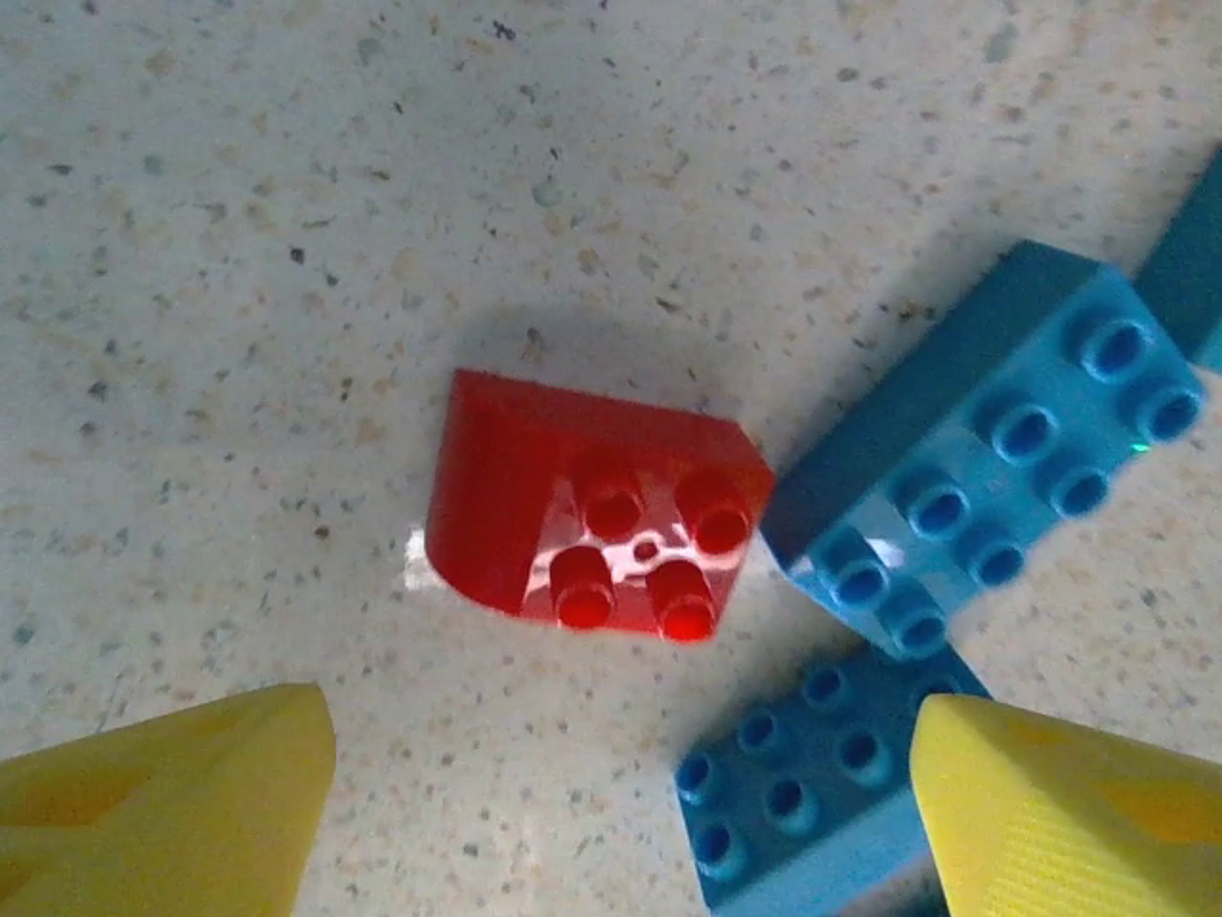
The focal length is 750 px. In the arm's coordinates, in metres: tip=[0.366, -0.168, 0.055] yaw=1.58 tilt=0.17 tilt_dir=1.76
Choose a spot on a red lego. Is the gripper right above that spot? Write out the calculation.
Red lego: pixel (592, 528)
Spot straight below the gripper: (599, 633)
Offset right in the picture ~ -0.001 m
Offset up in the picture ~ 0.018 m
Picture right, in the arm's axes = (cos(yaw), sin(yaw)) = (cos(1.58), sin(1.58)) = (-0.009, 1.000)
Picture up, in the arm's axes = (-sin(yaw), cos(yaw)) = (-1.000, -0.009)
Move = offset right * picture right + offset up * picture up = -0.001 * (-0.009, 1.000) + 0.018 * (-1.000, -0.009) = (-0.018, -0.001) m
Target = tip + move = (0.366, -0.168) + (-0.018, -0.001) = (0.348, -0.169) m
Length of the move = sqrt((-0.018)**2 + (-0.001)**2) = 0.018 m
Lined up (within 0.02 m)? 0.018 < 0.02, so yes
